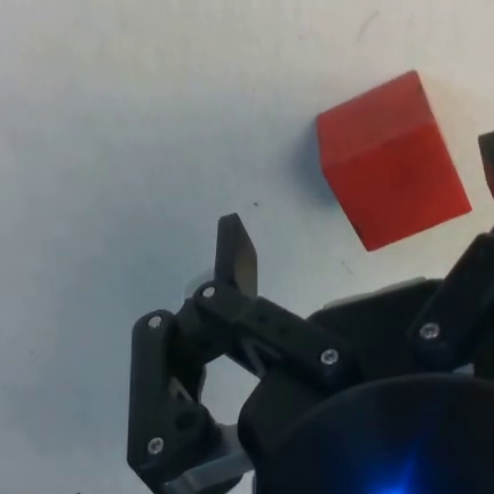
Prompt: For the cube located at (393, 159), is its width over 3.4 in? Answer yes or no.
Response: no

